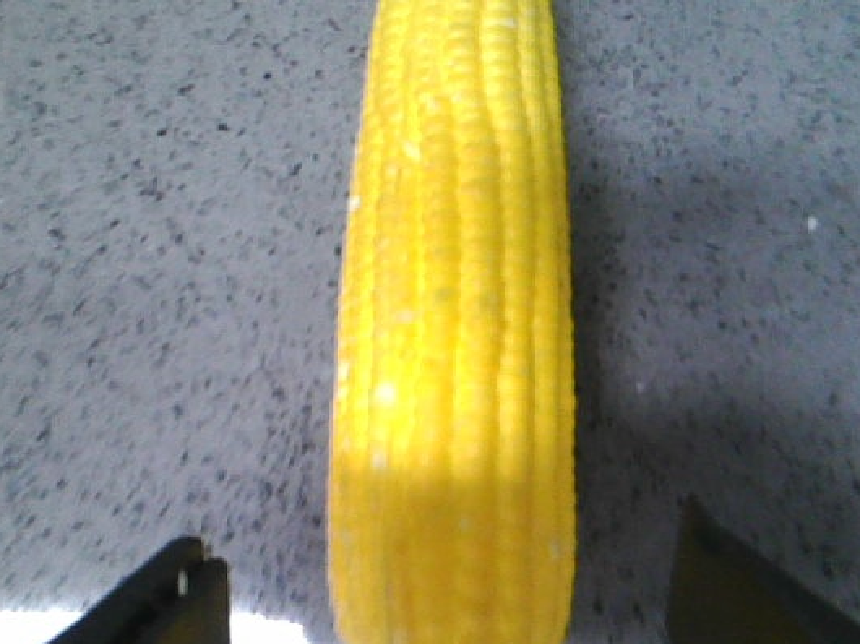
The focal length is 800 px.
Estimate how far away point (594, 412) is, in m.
0.195
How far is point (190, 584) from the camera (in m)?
0.100
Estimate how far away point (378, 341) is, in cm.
15.6
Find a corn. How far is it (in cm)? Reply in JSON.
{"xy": [451, 528], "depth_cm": 14.7}
